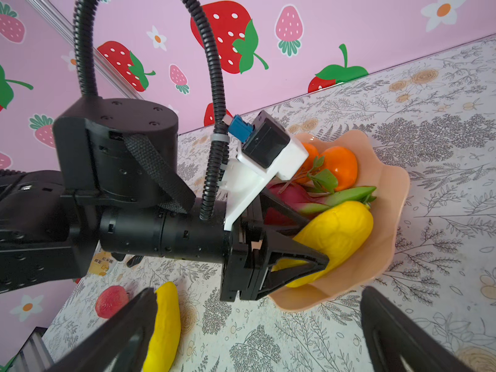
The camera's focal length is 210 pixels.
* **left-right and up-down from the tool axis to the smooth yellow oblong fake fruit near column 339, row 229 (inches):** 3.3 right, 1.9 down
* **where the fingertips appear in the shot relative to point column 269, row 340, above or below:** above
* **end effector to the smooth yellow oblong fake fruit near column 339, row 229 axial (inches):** 4.2
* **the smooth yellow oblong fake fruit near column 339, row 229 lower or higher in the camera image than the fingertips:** higher
